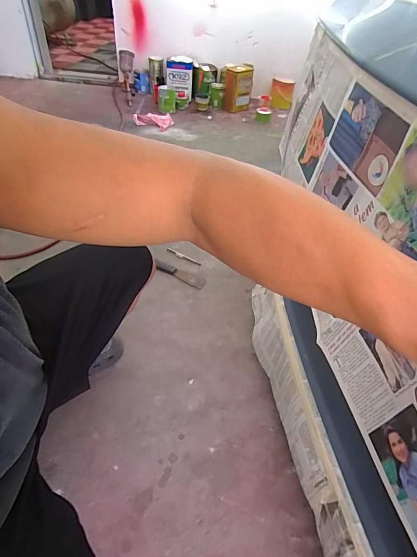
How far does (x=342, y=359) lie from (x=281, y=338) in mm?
305

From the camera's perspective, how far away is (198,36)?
2.214m

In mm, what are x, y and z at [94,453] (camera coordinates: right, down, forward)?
(-236, 363, 714)

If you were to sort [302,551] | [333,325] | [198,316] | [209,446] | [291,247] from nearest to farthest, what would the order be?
[291,247]
[333,325]
[302,551]
[209,446]
[198,316]

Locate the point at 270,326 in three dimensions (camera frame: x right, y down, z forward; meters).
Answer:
(0.145, 0.110, 0.800)

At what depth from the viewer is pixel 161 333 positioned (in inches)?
37.33

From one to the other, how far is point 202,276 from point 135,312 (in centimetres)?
24.8

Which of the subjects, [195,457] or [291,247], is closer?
[291,247]

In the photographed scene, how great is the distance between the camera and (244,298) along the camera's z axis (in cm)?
106.5

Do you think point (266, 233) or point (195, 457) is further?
point (195, 457)

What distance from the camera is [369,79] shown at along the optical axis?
0.448 meters

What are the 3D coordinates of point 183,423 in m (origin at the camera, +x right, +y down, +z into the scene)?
(-0.057, 0.326, 0.772)

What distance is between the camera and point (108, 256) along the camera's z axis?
0.584m

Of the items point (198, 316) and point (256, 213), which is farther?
point (198, 316)

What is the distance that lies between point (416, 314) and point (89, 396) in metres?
0.763

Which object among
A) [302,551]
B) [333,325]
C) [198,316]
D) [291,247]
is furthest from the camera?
[198,316]

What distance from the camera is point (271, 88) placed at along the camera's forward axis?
2302 mm

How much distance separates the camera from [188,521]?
25.20 inches

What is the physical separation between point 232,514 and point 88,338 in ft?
1.426

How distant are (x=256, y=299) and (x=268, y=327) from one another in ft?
0.553

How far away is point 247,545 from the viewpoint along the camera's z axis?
24.56 inches

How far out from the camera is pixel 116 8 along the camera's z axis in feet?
7.281

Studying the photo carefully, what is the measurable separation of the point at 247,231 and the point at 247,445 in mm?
631
